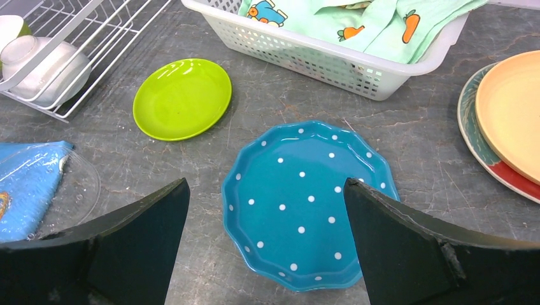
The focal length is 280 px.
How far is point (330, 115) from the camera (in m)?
0.381
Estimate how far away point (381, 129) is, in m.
0.362
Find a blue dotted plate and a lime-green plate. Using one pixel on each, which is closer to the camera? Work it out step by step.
Blue dotted plate: pixel (286, 219), depth ≈ 31.3 cm
Lime-green plate: pixel (183, 98), depth ≈ 41.9 cm
Comparison: 31.3 < 41.9
Closer to the camera: blue dotted plate
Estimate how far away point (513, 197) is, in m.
0.303
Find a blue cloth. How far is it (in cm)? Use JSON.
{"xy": [30, 163], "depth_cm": 38.6}
